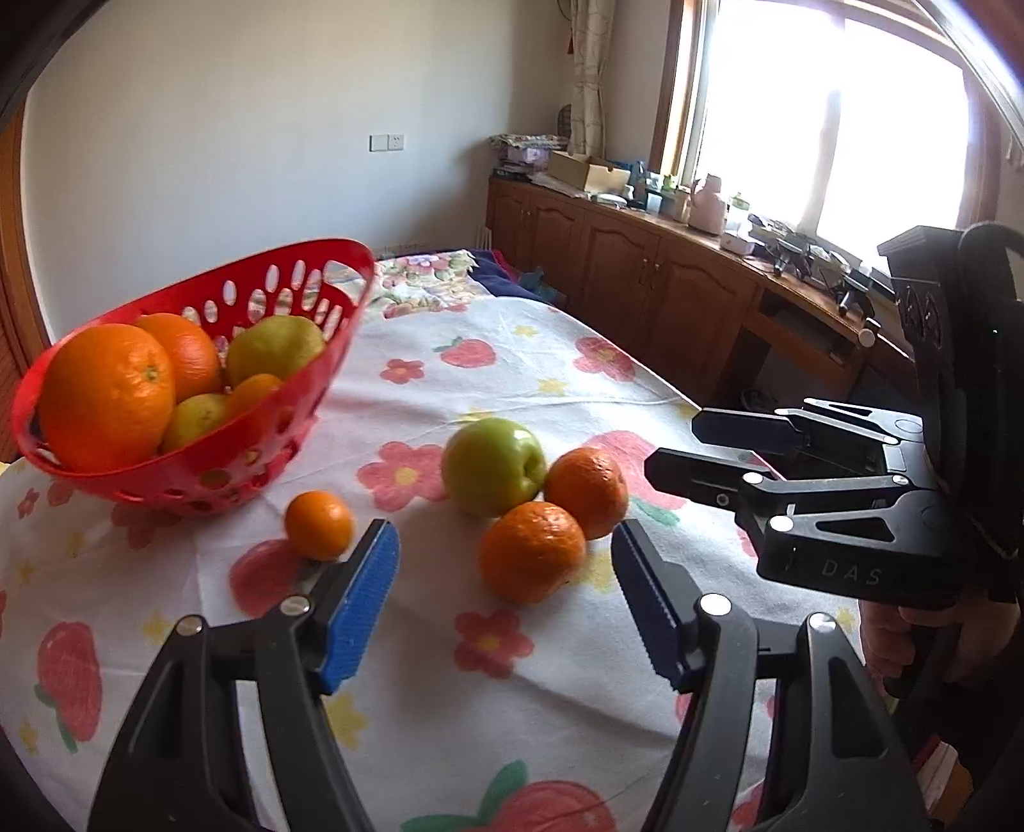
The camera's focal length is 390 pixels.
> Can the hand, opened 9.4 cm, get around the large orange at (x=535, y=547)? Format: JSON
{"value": true}
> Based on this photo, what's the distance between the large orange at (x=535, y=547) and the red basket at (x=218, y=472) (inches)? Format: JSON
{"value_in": 5.2}
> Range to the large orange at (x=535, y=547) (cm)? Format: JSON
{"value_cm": 14.8}
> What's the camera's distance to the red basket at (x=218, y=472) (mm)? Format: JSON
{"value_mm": 128}
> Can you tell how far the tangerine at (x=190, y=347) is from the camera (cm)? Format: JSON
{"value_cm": 18.3}
